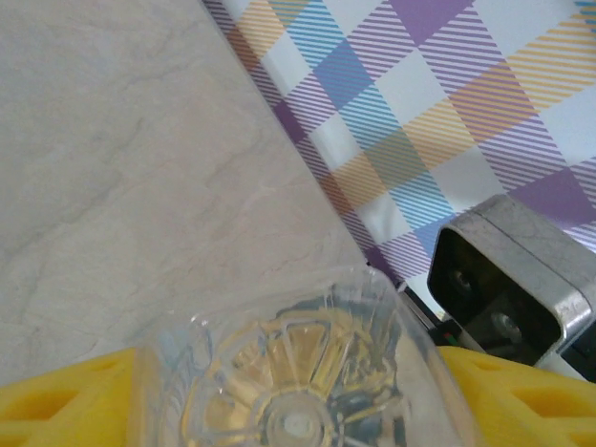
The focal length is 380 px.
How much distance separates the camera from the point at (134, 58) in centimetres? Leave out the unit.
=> 54.2
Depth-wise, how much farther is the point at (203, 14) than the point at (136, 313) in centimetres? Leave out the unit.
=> 24.9
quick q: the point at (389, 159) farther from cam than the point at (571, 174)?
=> yes
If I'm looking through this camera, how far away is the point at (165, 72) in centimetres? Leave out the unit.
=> 57.0
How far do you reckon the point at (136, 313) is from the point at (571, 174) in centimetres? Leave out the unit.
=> 60.4
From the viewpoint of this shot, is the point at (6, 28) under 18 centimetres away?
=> no
